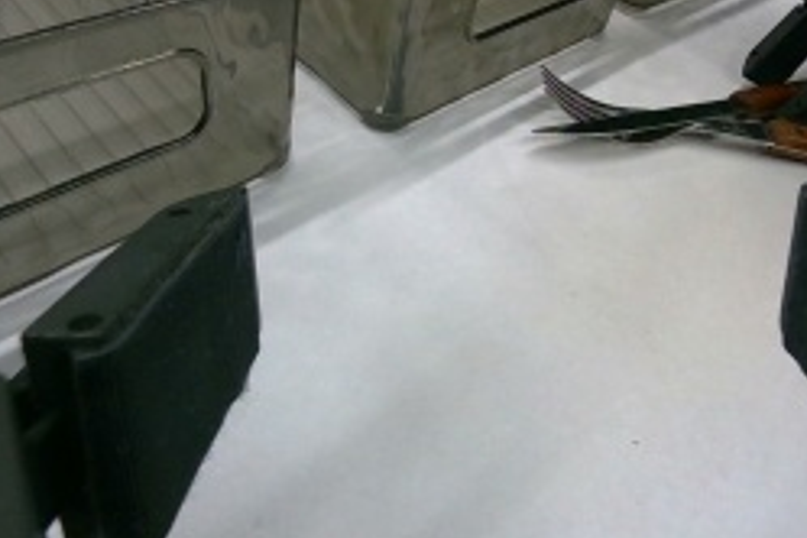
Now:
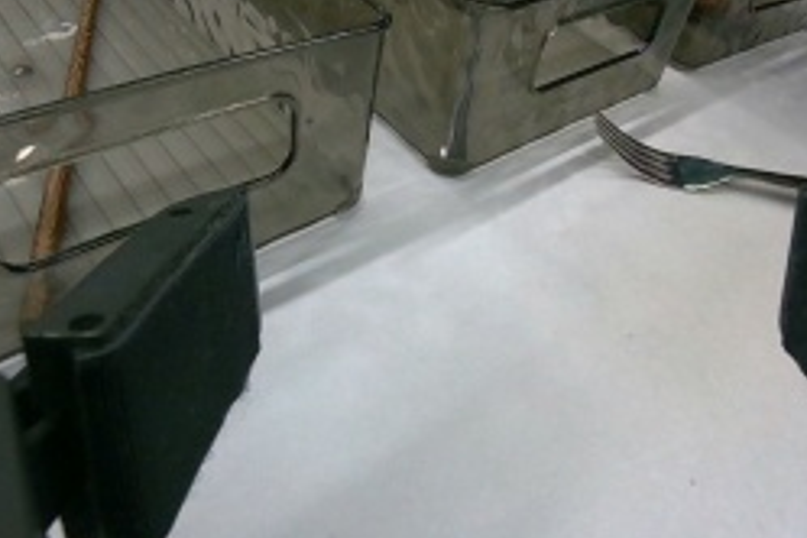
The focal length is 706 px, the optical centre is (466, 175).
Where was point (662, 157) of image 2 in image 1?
[610, 111]
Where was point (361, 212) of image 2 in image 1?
[290, 172]
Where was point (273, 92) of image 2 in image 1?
[183, 44]
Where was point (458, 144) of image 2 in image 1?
[394, 98]
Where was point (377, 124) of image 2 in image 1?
[304, 77]
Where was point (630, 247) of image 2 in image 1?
[575, 201]
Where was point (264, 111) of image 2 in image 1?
[182, 66]
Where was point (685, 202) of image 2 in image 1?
[632, 153]
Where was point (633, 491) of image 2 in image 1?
[575, 454]
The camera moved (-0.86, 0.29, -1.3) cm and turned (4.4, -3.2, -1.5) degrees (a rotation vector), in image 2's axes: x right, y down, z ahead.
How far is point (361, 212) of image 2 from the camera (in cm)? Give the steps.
Match in image 1: (290, 172)
Lens distortion: small
With the camera's turn undone = (290, 172) rotated by (-4.4, 3.2, 1.5) degrees = (330, 222)
Shift in x = 330 − 361 = -31 px
Pixels from centre = 330 − 466 = -136 px
Depth = (focal length × move right − pixels from centre × move ahead) / shift = (706 × (-0.86) − (-136) × (-1.3)) / (-31) = (-607.16 − 176.8) / (-31) = -783.96 / (-31) = 25.3 cm
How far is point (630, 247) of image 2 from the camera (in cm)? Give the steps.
Match in image 1: (575, 201)
Lens distortion: small
With the camera's turn undone = (575, 201) rotated by (-4.4, 3.2, 1.5) degrees = (615, 260)
Shift in x = 615 − 630 = -15 px
Pixels from centre = 615 − 466 = 149 px
Depth = (focal length × move right − pixels from centre × move ahead) / shift = (706 × (-0.86) − 149 × (-1.3)) / (-15) = (-607.16 − (-193.7)) / (-15) = -413.46 / (-15) = 27.6 cm
